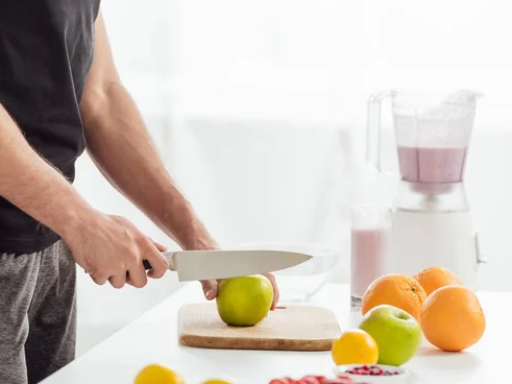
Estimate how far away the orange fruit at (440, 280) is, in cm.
192.0
